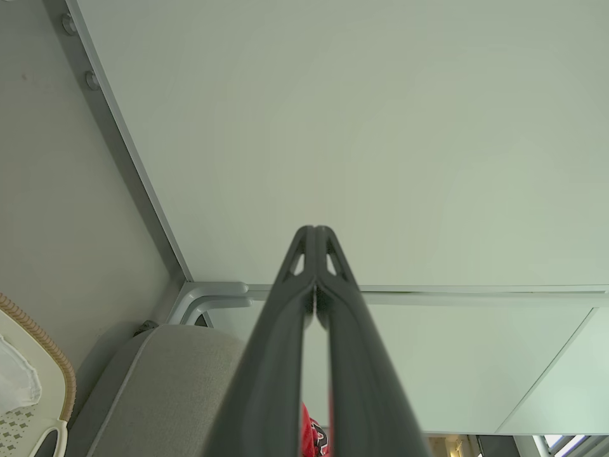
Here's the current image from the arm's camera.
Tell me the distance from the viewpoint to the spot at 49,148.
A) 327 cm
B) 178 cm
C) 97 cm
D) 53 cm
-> D
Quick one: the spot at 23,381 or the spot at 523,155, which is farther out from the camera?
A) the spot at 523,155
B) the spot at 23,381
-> A
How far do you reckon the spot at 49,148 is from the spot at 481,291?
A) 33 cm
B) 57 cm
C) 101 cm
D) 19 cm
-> C
